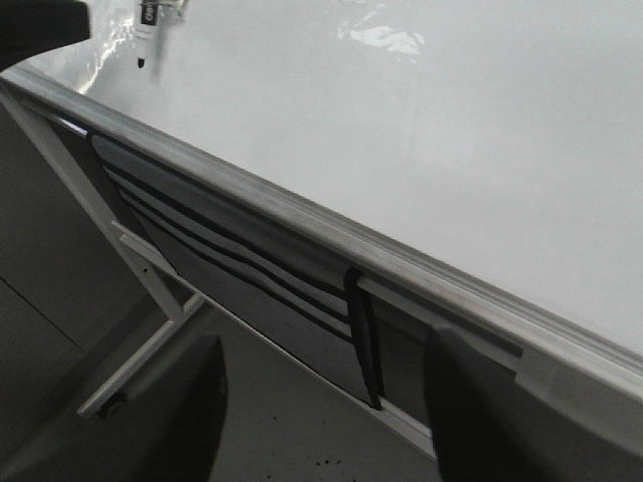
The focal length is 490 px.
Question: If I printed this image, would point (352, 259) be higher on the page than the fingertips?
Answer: Yes.

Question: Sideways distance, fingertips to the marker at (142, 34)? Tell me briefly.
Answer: Looks like 13.1 centimetres left.

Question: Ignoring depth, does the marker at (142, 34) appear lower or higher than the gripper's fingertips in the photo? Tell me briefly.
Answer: The marker at (142, 34) is higher in the photo.

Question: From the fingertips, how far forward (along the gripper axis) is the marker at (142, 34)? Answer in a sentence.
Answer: It's 29.5 centimetres.

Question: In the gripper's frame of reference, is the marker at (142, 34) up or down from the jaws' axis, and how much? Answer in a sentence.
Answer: Offset is 7.8 centimetres up.

